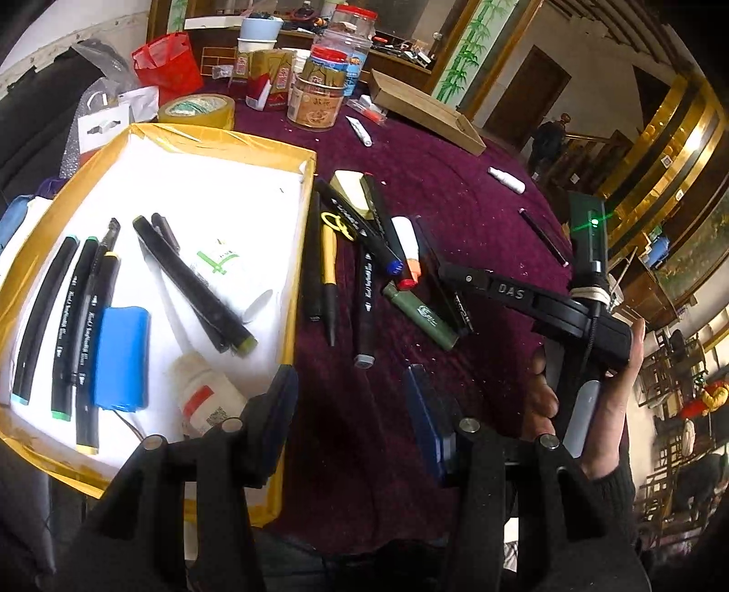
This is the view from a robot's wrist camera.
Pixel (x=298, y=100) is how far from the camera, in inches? About 13.4 inches
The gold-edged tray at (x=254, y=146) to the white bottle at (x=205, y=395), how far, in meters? About 0.251 meters
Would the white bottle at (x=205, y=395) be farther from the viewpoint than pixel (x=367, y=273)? No
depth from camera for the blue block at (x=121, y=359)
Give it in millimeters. About 122 millimeters
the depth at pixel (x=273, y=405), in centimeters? About 8.6 centimeters
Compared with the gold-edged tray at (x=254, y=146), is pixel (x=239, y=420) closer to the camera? Yes
